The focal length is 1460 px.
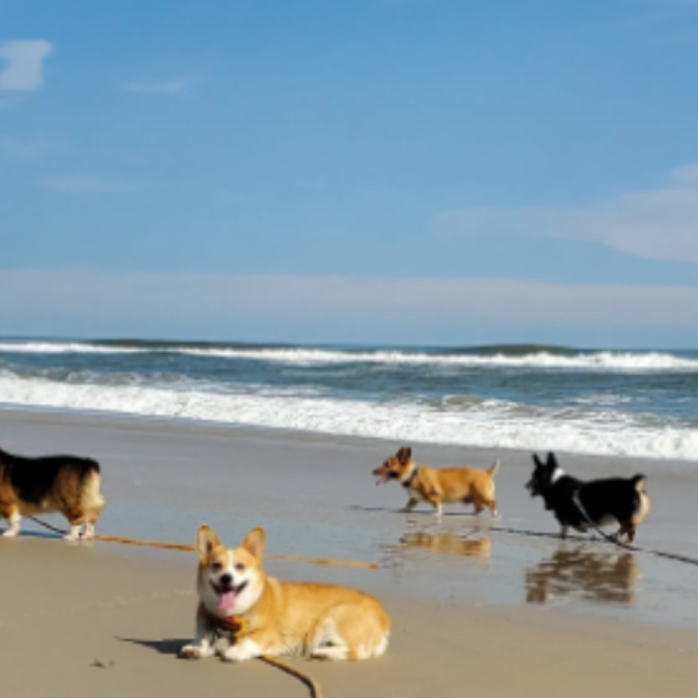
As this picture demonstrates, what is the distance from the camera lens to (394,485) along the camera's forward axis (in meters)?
13.4

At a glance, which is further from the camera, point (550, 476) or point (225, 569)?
point (550, 476)

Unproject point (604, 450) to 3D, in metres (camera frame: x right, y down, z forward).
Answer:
(2.96, 1.18, 16.83)

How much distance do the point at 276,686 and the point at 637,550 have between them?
4.61 meters

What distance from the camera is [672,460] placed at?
52.0ft

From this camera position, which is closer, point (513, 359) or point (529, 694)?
point (529, 694)

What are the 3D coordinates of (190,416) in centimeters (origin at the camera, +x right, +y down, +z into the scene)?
(-242, 105, 2231)

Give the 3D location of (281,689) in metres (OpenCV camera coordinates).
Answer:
(-0.25, 1.27, 5.38)

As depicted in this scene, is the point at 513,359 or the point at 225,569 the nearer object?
the point at 225,569

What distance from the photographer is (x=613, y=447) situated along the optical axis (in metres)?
17.0

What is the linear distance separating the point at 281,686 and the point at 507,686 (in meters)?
0.85

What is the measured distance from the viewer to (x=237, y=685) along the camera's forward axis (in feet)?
17.8

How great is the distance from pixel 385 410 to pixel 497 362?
26678 millimetres

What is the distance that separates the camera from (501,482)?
14.3 metres

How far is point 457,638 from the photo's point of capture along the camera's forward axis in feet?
21.1

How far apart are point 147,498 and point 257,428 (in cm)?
835

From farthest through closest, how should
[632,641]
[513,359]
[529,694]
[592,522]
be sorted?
[513,359] → [592,522] → [632,641] → [529,694]

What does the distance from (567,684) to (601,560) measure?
12.6 feet

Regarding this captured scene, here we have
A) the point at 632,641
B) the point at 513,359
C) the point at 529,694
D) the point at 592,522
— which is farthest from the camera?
the point at 513,359

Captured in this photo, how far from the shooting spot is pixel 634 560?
9103 millimetres

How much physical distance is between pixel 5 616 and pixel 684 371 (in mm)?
33585

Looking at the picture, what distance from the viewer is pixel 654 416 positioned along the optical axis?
22080mm

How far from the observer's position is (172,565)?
8.42m
